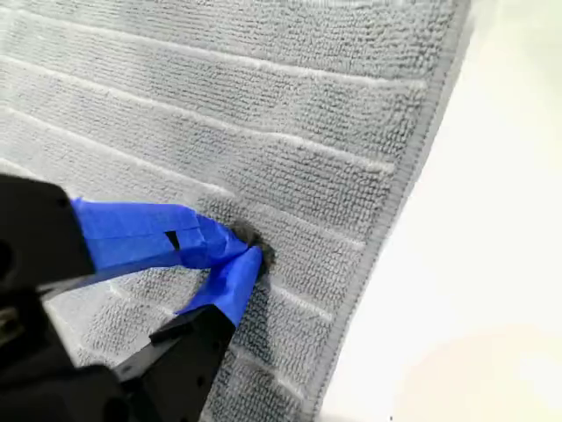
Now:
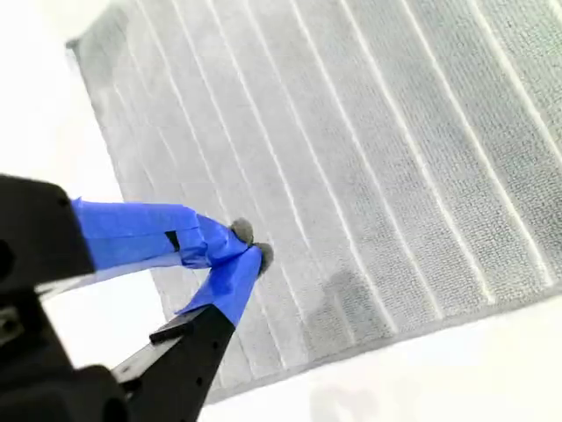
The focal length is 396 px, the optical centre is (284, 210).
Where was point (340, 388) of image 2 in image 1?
out of view
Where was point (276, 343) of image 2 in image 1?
out of view
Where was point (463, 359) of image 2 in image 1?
out of view
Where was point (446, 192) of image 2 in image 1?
out of view
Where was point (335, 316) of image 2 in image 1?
out of view
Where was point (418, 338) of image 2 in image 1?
out of view
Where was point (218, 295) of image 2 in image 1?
on the gripper
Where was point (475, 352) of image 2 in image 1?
out of view
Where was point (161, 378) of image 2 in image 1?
on the gripper
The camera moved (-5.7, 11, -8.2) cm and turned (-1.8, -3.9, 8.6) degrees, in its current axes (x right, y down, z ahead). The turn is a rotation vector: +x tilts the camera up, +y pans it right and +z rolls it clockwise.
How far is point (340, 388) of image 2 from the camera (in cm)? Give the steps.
Same point in image 1: out of view, so can't triangulate
Depth by eye ~ 22.8 cm
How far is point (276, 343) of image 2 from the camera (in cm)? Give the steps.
Same point in image 1: out of view, so can't triangulate
Depth by eye ~ 24.7 cm
